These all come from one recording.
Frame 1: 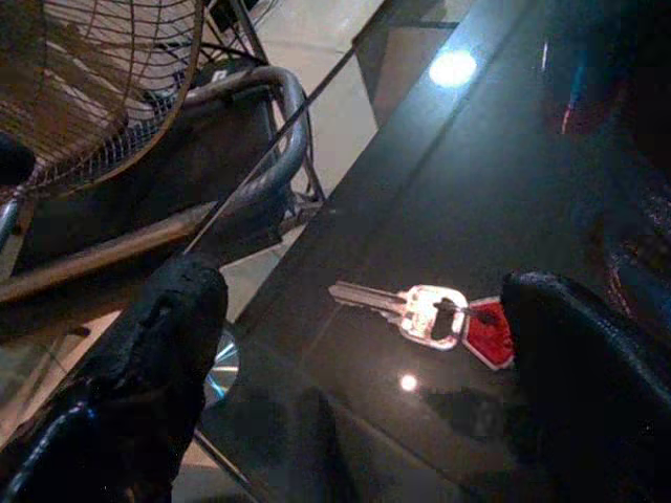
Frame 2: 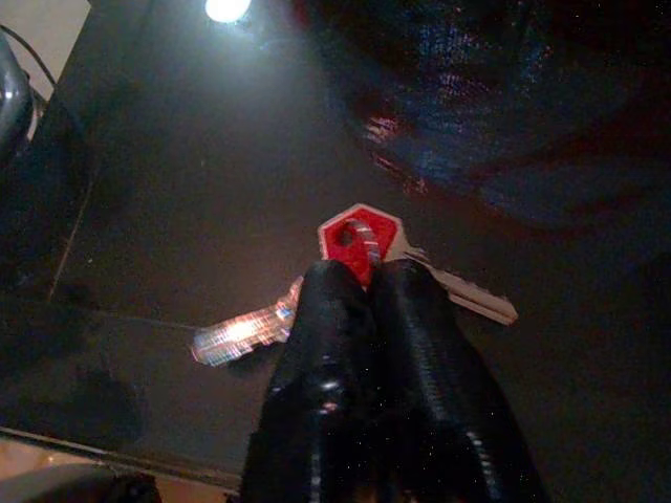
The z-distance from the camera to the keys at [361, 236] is 0.103m.
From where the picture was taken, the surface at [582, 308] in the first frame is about 0.076m away.
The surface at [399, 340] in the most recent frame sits 0.069m from the camera.
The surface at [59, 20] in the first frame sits 0.380m from the camera.
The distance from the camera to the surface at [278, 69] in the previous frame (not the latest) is 0.516m.
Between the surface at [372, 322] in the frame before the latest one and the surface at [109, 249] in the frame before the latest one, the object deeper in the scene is the surface at [109, 249] in the frame before the latest one.
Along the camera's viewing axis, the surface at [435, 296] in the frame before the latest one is 0.150m out.
